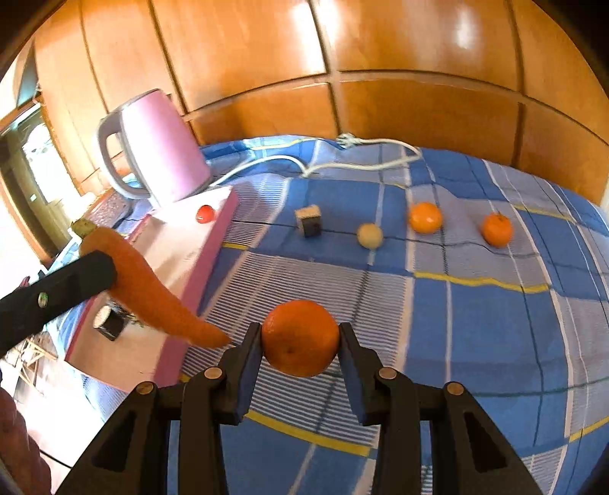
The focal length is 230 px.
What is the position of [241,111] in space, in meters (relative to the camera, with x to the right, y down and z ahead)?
(-0.131, -0.351, 0.439)

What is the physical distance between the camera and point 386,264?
21.6cm

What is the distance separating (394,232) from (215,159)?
18.88 inches

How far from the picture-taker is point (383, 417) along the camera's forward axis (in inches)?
2.44

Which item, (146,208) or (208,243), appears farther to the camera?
(146,208)

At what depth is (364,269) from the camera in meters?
0.217

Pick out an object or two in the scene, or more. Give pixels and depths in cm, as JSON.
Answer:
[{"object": "small beige ball", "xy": [370, 236], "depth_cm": 22.3}, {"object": "cut dark chunk", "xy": [309, 220], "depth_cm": 24.4}]

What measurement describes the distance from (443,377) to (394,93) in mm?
446

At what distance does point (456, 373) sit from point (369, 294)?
101 millimetres

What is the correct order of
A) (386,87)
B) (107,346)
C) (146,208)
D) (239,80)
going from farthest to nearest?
(146,208), (239,80), (386,87), (107,346)

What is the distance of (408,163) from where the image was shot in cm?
31.6

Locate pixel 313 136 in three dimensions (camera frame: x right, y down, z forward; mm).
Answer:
(30, -275, 443)

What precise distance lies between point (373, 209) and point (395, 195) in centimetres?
4.4

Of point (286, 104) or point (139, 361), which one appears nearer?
point (139, 361)

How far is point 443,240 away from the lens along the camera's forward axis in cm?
21.9

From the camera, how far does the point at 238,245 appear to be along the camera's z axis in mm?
275

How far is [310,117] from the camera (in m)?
0.413

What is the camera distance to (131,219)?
0.470m
